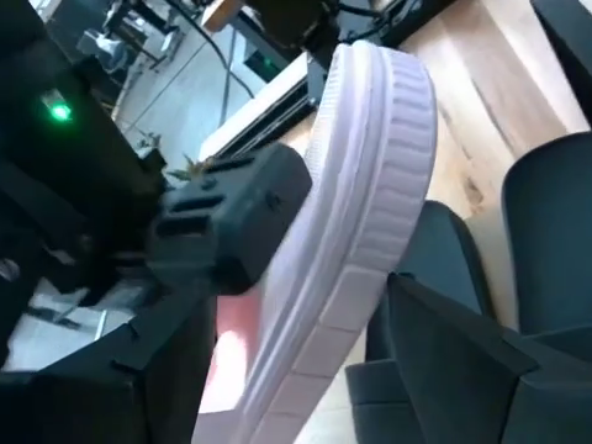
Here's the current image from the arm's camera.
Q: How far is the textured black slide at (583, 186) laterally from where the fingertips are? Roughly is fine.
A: For the textured black slide at (583, 186): 158mm right.
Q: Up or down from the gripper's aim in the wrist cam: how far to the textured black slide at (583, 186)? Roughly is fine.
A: 2mm up.
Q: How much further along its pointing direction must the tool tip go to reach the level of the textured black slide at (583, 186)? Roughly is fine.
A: It's 112mm.
